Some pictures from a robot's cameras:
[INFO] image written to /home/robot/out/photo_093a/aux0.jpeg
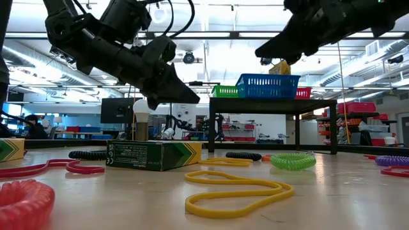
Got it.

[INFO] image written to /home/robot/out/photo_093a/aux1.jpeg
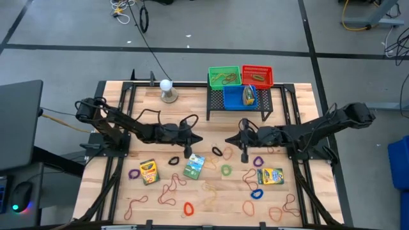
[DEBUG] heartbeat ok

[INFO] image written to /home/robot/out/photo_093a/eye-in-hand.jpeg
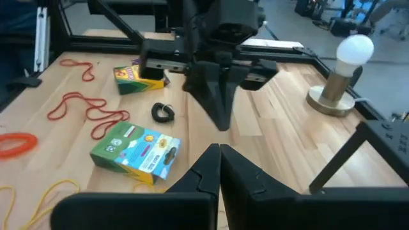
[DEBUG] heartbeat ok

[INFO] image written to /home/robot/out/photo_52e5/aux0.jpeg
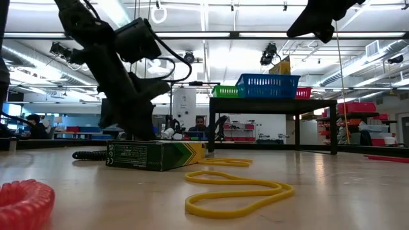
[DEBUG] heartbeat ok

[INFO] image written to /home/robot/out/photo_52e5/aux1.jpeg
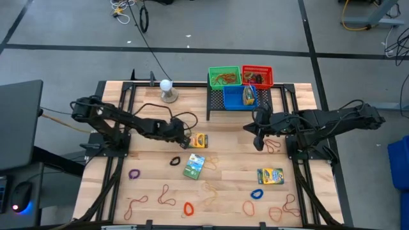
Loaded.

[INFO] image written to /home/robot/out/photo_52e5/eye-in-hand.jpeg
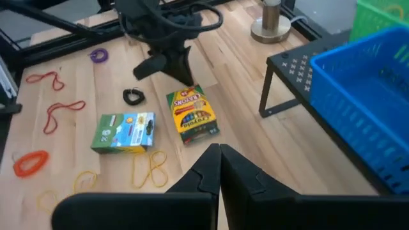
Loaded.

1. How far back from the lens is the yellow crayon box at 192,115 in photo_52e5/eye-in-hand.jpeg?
35.8 cm
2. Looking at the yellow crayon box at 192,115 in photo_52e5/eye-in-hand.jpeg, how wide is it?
6.9 cm
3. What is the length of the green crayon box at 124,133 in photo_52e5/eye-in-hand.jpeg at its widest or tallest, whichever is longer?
11.3 cm
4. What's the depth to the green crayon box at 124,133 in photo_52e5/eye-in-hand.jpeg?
37.9 cm
